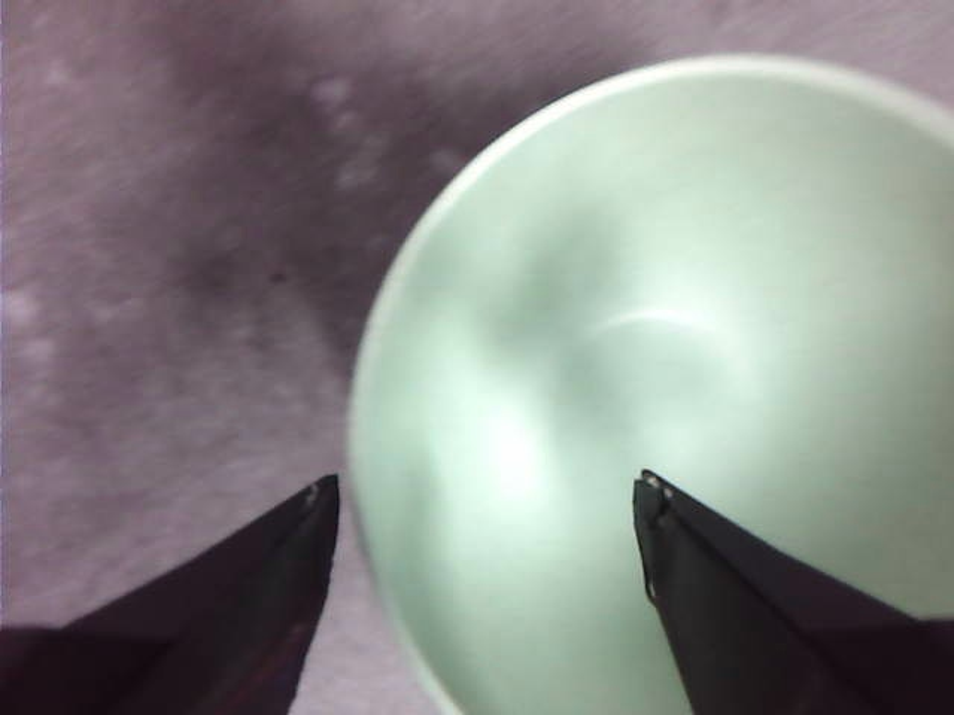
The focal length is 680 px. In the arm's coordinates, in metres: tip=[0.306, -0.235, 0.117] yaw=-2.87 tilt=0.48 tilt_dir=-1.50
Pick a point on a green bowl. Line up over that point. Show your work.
Green bowl: at (687, 279)
Going straight down, the gripper lands at: (467, 478)
Error right in the image: about 0.071 m
Error up in the image: about 0.061 m
Image right, in the arm's axes = (cos(yaw), sin(yaw)) = (cos(-2.87), sin(-2.87)) = (-0.963, -0.268)
Image up, in the arm's axes = (-sin(yaw), cos(yaw)) = (0.268, -0.963)
Move = error right * image right + error up * image up = 0.071 * (-0.963, -0.268) + 0.061 * (0.268, -0.963) = (-0.052, -0.078) m
Goal = tip + move = (0.306, -0.235) + (-0.052, -0.078) = (0.254, -0.313) m
Length of the move = sqrt((-0.052)^2 + (-0.078)^2) = 0.094 m
Lined up before the move (within 0.02 m)? 0.094 >= 0.02, so no
